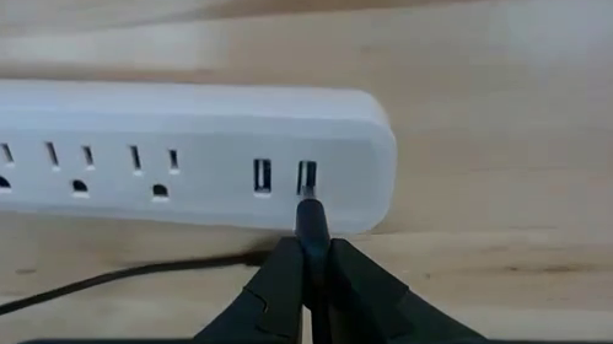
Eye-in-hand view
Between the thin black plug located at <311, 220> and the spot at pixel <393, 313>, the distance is 47 mm.
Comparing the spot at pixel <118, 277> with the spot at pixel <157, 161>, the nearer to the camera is the spot at pixel <157, 161>.
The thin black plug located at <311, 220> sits 109 mm from the camera.
